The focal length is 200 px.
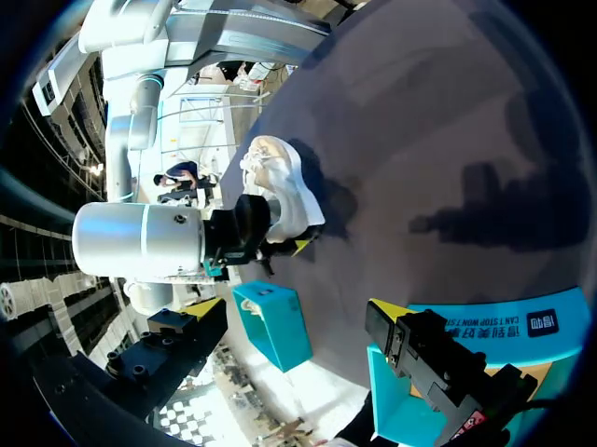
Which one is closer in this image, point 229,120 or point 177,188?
point 229,120

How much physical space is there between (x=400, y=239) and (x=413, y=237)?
0.090 ft

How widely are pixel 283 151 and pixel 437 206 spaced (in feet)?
1.064

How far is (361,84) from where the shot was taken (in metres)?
0.301

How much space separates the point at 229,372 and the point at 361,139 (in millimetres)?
10930

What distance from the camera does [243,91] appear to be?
2.360 m

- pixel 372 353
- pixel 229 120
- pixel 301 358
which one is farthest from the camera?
pixel 229 120

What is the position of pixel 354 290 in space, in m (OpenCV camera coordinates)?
(0.135, 0.145, 0.430)

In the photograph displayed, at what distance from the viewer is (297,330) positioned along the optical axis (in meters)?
0.629

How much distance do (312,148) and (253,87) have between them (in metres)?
2.344

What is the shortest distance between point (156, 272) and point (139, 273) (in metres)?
0.025

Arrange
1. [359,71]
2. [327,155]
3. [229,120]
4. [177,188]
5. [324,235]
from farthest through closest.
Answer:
[177,188] → [229,120] → [324,235] → [327,155] → [359,71]

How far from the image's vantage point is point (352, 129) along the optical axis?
13.88 inches

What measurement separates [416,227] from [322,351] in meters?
0.536

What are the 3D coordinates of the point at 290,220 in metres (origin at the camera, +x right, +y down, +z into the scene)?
(-0.011, -0.014, 0.358)

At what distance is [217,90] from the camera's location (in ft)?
9.016

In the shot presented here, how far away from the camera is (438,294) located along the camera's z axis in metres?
0.261

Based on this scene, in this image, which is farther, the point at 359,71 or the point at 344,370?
the point at 344,370

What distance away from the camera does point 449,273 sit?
0.244 m

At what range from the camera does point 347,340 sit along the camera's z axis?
47.3cm

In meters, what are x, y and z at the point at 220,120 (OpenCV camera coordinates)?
(-1.318, -1.859, 2.868)

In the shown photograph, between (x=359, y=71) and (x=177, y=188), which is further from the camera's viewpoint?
(x=177, y=188)

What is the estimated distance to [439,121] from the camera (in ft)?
0.689
